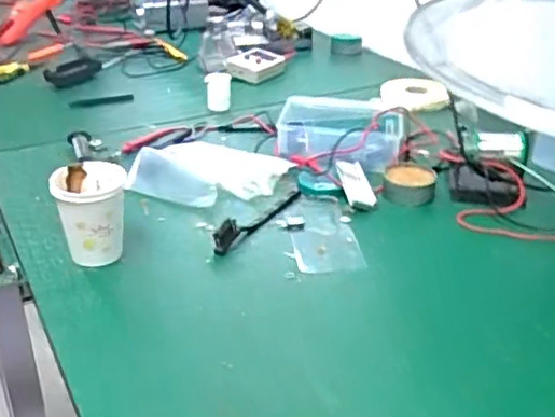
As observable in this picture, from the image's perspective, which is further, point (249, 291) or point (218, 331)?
point (249, 291)

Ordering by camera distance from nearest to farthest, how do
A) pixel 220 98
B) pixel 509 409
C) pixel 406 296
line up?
pixel 509 409
pixel 406 296
pixel 220 98

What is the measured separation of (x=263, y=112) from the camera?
1055mm

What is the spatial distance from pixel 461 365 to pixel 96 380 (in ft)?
1.000

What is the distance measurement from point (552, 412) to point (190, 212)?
0.442 m

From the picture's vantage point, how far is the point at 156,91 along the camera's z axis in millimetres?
1202

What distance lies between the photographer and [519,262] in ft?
2.341

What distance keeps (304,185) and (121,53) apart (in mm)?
686

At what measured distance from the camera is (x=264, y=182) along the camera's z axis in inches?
33.05

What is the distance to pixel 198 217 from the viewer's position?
30.83 inches

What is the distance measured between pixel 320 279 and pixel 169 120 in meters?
0.470

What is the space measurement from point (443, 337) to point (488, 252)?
0.578 ft

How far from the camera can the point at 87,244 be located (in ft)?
2.193

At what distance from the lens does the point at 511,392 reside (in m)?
0.537

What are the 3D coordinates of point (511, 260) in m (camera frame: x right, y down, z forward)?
(0.246, 0.055, 0.715)

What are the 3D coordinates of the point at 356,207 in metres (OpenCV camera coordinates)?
(0.093, -0.001, 0.797)

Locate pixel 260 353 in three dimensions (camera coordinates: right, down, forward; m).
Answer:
(-0.015, 0.126, 0.577)

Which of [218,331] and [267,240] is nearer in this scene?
[218,331]

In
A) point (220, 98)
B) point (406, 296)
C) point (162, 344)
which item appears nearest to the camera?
point (162, 344)

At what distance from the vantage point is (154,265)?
2.275 feet

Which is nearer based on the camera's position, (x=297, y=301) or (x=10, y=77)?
(x=297, y=301)

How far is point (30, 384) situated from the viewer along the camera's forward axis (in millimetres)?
864

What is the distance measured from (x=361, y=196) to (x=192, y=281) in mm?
254
